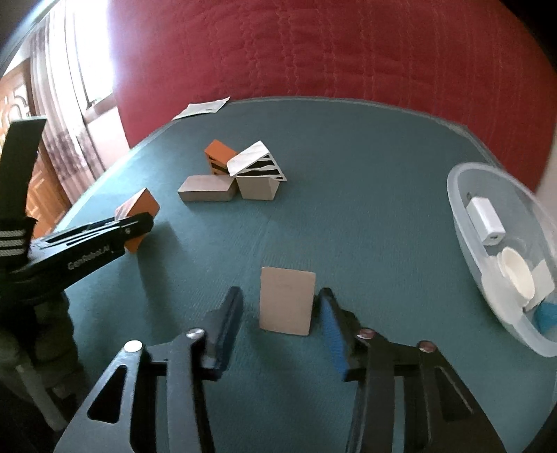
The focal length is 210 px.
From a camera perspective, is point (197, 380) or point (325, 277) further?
point (325, 277)

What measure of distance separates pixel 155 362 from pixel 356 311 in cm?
11.0

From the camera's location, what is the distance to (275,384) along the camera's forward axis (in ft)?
0.32

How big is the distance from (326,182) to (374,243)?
8.5 centimetres

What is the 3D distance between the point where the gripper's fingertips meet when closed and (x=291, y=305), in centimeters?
1.6

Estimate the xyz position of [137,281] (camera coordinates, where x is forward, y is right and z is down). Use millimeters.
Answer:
(149, -119, 36)

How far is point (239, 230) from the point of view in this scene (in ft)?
0.57

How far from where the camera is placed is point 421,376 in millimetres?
50

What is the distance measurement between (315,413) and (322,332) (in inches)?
1.89

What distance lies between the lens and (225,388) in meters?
0.10

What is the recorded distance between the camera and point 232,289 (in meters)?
0.11

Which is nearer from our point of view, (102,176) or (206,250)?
(206,250)

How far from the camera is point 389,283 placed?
12.9 cm

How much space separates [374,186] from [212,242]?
6.35 inches

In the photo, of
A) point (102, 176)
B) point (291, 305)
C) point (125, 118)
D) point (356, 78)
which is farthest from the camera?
point (125, 118)

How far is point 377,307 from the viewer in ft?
0.39

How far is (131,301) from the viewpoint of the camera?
13.7 cm

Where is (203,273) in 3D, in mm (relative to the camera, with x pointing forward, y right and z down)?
(149, -56, 26)

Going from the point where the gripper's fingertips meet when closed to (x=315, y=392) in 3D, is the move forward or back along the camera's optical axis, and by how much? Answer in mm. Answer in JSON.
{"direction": "back", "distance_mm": 38}

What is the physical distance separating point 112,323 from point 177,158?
10.03 inches

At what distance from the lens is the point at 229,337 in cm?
8.2

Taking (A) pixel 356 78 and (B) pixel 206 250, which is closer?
(B) pixel 206 250

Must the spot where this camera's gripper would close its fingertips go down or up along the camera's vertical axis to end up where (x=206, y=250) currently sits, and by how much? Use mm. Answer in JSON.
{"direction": "up", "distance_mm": 27}

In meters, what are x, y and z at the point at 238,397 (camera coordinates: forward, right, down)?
(0.093, -0.022, 0.087)

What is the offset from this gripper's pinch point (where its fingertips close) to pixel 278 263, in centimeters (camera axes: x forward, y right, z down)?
(2.0, -0.2, -1.9)

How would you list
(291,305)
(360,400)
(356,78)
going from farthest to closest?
1. (356,78)
2. (291,305)
3. (360,400)

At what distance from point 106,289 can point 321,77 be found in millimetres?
583
